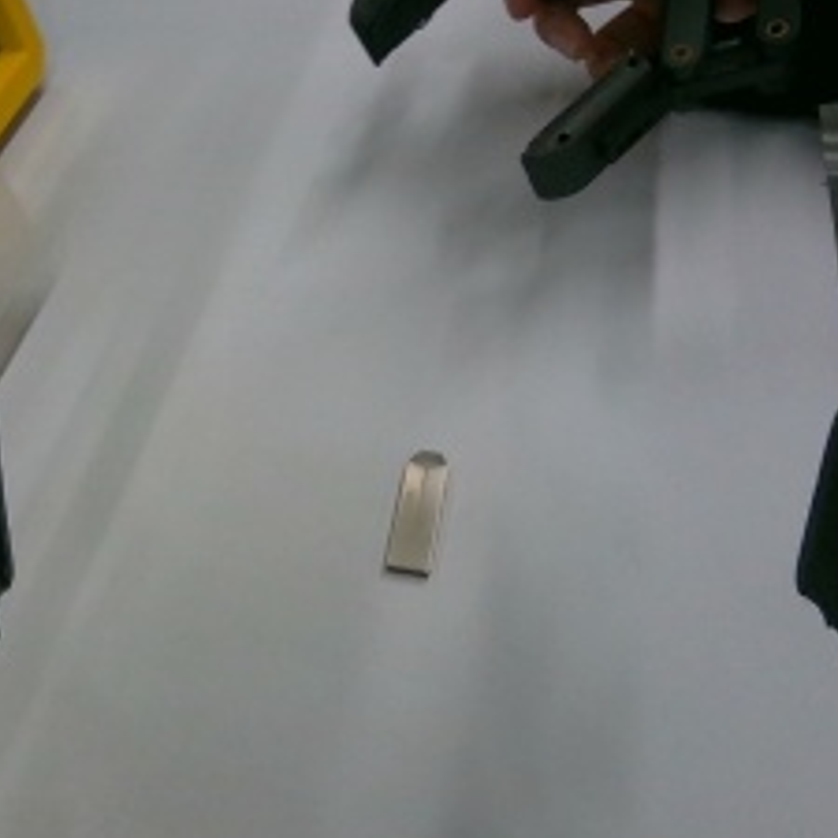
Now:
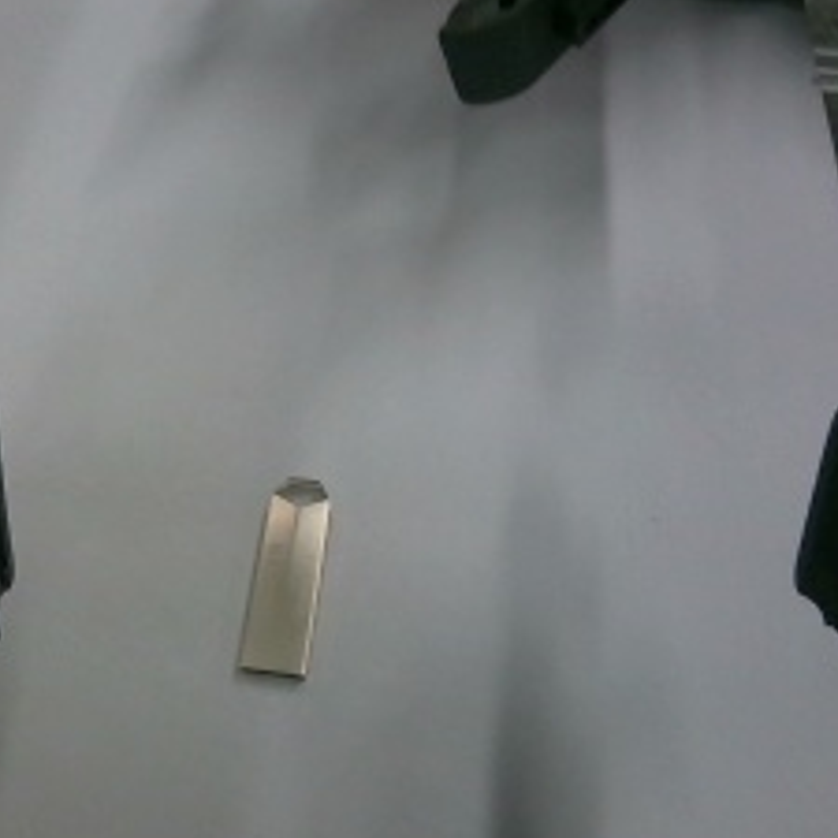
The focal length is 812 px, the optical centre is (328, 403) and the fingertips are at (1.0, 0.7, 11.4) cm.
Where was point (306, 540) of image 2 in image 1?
[431, 489]
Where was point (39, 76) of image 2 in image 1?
[246, 181]
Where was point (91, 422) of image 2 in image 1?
[284, 415]
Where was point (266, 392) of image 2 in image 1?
[404, 396]
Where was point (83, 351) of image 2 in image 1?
[278, 370]
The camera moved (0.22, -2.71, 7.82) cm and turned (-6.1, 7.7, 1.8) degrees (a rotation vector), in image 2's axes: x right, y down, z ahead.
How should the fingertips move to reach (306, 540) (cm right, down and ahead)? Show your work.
Same point in image 1: (431, 489)
Lens distortion: small
Without the rotation = (431, 489) rotated by (6.1, -7.7, -1.8) degrees = (322, 400)
Disparity in y = 400 - 540 = -140 px
Pixels from centre = 400 - 403 = -3 px
Depth = (focal length * move down - pixels from centre * move ahead) / disparity = (812 * (-2.71) - (-3) * 7.82) / (-140) = (-2200.52 - (-23.46)) / (-140) = -2177.06 / (-140) = 15.6 cm
Right of the camera = (x - centre x) * depth / focal length = (306 - 328) * 15.6 / 812 = -0.4 cm
Down from the camera = (y - centre y) * depth / focal length = (540 - 403) * 15.6 / 812 = 2.6 cm
From the fingertips = (right, down, depth) - fingertips = (-0.4, 2.6, 15.6) - (1.0, 0.7, 11.4) = (-1.4, 1.9, 4.2) cm
Would closing now pinch that exact spot? no
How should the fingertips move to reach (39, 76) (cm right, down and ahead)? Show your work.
Same point in image 1: (246, 181)
Lens distortion: small
Without the rotation = (246, 181) rotated by (6.1, -7.7, -1.8) degrees = (120, 83)
Disparity in x = 120 - 39 = 81 px
Pixels from centre = 120 - 328 = -208 px
Depth = (focal length * move right - pixels from centre * move ahead) / disparity = (812 * 0.22 - (-208) * 7.82) / 81 = (178.64 - (-1626.56)) / 81 = 1805.2 / 81 = 22.3 cm
Right of the camera = (x - centre x) * depth / focal length = (39 - 328) * 22.3 / 812 = -7.9 cm
Down from the camera = (y - centre y) * depth / focal length = (76 - 403) * 22.3 / 812 = -9.0 cm
From the fingertips = (right, down, depth) - fingertips = (-7.9, -9.0, 22.3) - (1.0, 0.7, 11.4) = (-8.9, -9.7, 10.9) cm
Would closing now pinch that exact spot? no
